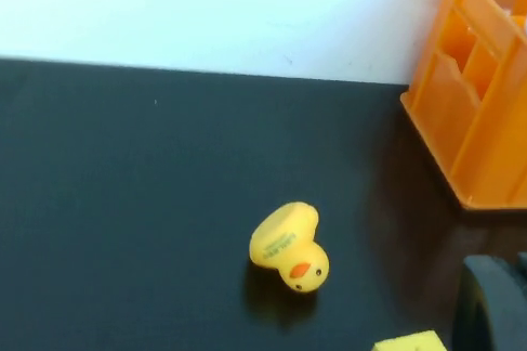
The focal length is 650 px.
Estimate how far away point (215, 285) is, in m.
0.394
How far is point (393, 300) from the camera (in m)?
0.406
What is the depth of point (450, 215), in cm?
47.9
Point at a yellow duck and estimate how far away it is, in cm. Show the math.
Location: (282, 246)
Edges: (263, 221), (328, 265)
Apparent size = sqrt((328 - 263)^2 + (265 - 221)^2) = 78 px
Physical size: about 4.8 cm
Depth = focal length * physical size / apparent size = 650 * 4.8 / 78 = 40.0 cm
